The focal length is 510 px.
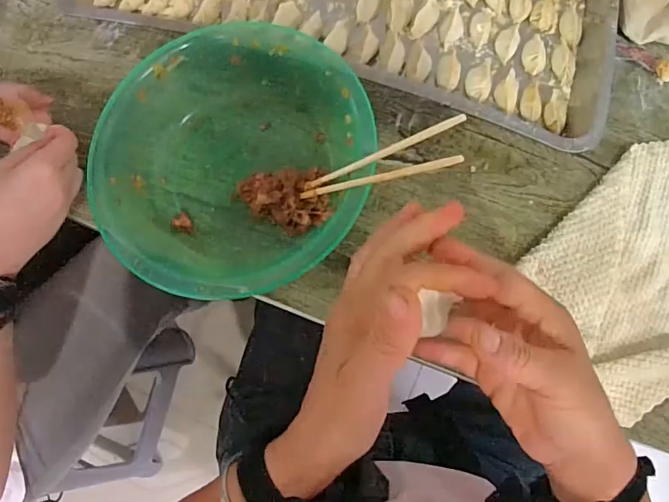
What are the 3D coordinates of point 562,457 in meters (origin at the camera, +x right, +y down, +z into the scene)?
(0.135, 0.118, 0.256)

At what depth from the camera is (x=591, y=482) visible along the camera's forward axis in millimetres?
248

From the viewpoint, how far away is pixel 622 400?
1.266 ft

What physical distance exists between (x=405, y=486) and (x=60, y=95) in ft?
1.75

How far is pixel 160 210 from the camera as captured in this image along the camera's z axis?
447 mm

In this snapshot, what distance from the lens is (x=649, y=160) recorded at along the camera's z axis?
433 millimetres

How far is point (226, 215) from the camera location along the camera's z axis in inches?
17.81

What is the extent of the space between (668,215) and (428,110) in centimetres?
26.1

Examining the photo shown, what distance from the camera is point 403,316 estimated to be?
8.68 inches

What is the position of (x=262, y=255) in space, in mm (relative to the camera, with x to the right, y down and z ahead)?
(-63, 4, 443)

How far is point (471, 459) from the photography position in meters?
0.42

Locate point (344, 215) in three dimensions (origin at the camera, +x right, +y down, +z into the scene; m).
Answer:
(0.007, -0.026, 0.378)

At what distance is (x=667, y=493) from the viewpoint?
1.05 metres

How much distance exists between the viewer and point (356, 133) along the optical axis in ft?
1.28
